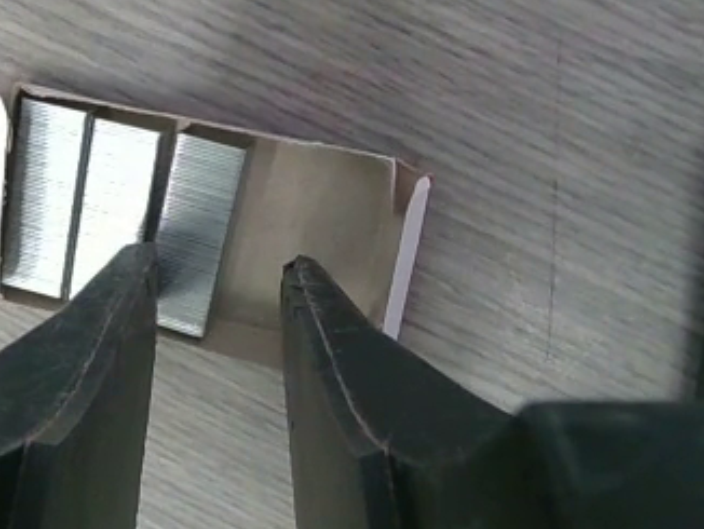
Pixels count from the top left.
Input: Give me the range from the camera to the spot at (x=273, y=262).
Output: 15.0 centimeters.
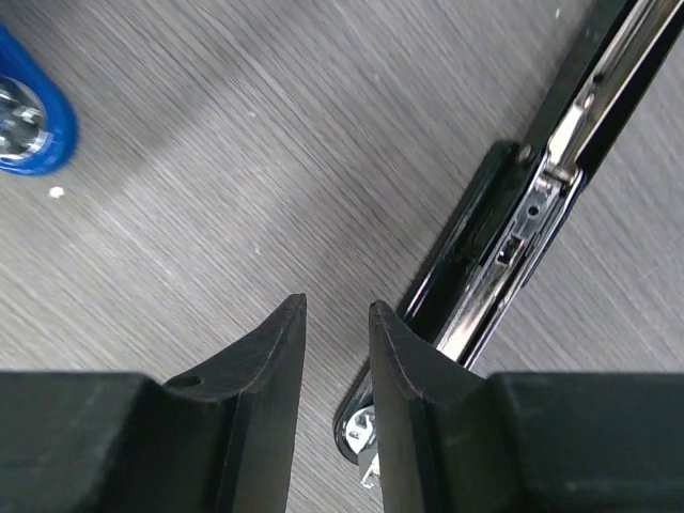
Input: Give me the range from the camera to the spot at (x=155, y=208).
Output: 16.6 centimeters.
